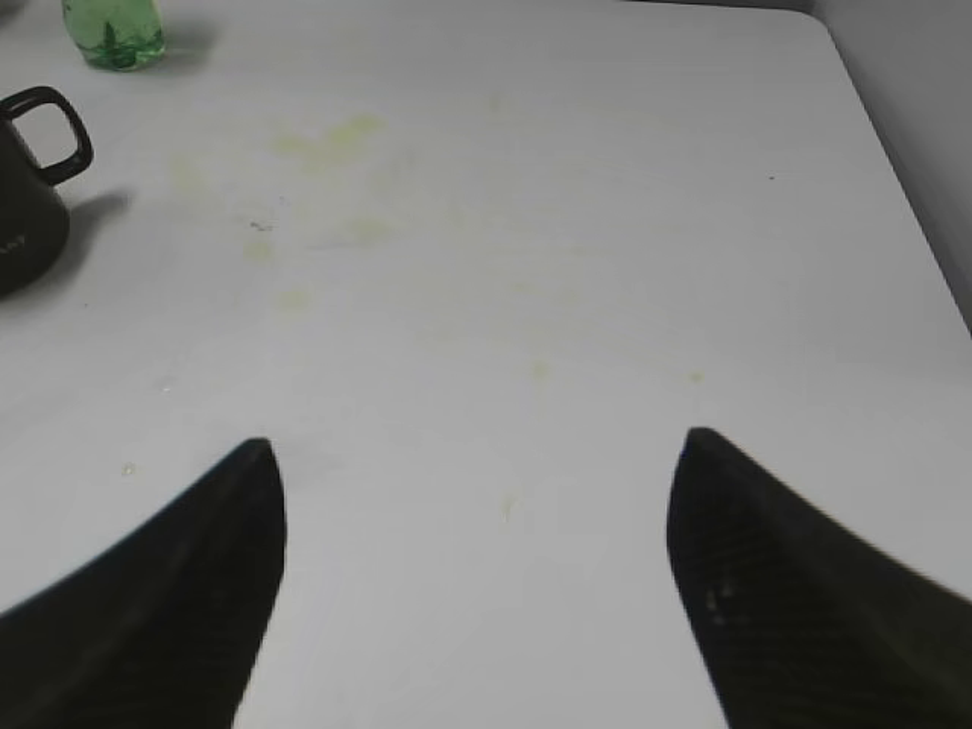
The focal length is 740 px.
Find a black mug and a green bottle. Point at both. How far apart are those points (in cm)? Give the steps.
Black mug: pixel (35, 224), depth ≈ 39.1 cm
Green bottle: pixel (116, 34), depth ≈ 51.7 cm
Offset in the image plane ≈ 15.1 cm
Depth offset = 51.7 − 39.1 = 12.6 cm
Distance = √(offset in the image plane² + depth offset²) = √(15.1² + 12.6²) = 19.7 cm
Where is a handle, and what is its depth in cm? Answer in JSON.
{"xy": [35, 97], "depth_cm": 38.7}
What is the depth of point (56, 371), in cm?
37.1
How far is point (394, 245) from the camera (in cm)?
43.5
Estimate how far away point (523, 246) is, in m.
0.44
